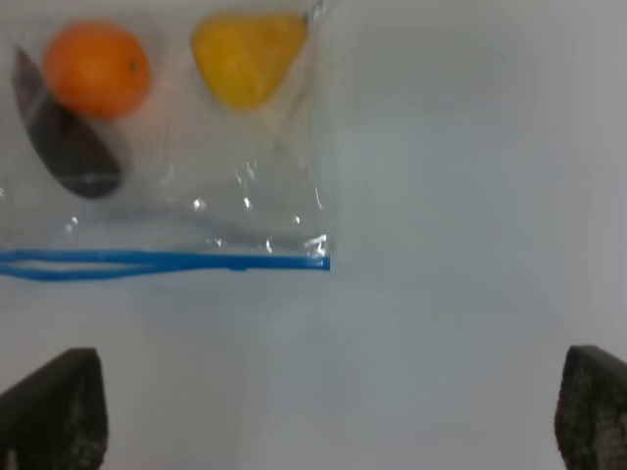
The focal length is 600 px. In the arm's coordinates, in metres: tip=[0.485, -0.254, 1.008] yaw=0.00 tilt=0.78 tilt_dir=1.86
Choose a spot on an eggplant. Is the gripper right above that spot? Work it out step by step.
Eggplant: pixel (74, 156)
Where the gripper would land: (425, 427)
Offset right in the image ≈ -0.258 m
Offset up in the image ≈ 0.209 m
Image right, in the arm's axes = (cos(yaw), sin(yaw)) = (cos(0.00), sin(0.00)) = (1.000, 0.000)
Image up, in the arm's axes = (-sin(yaw), cos(yaw)) = (0.000, 1.000)
Move = offset right · image right + offset up · image up = -0.258 · (1.000, 0.000) + 0.209 · (0.000, 1.000) = (-0.258, 0.209) m
New position = tip + move = (0.485, -0.254) + (-0.258, 0.209) = (0.227, -0.045) m
Length of the move = √((-0.258)² + 0.209²) = 0.332 m
Lined up (within 0.02 m)? 0.332 ≥ 0.02, so no
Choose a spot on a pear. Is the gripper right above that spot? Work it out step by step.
Pear: pixel (245, 53)
Where the gripper would land: (425, 427)
Offset right in the image ≈ -0.100 m
Offset up in the image ≈ 0.244 m
Image right, in the arm's axes = (cos(yaw), sin(yaw)) = (cos(0.00), sin(0.00)) = (1.000, 0.000)
Image up, in the arm's axes = (-sin(yaw), cos(yaw)) = (0.000, 1.000)
Move = offset right · image right + offset up · image up = -0.100 · (1.000, 0.000) + 0.244 · (0.000, 1.000) = (-0.100, 0.244) m
New position = tip + move = (0.485, -0.254) + (-0.100, 0.244) = (0.385, -0.010) m
Length of the move = √((-0.100)² + 0.244²) = 0.264 m
Lined up (within 0.02 m)? 0.264 ≥ 0.02, so no
